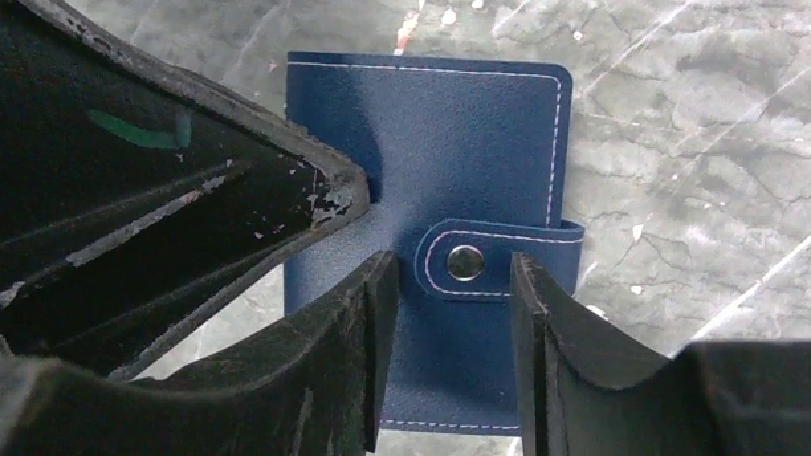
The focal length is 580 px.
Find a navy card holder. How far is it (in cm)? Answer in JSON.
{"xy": [451, 126], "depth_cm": 14.7}
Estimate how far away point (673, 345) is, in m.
0.17
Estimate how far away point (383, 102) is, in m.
0.15
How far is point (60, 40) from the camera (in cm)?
8.5
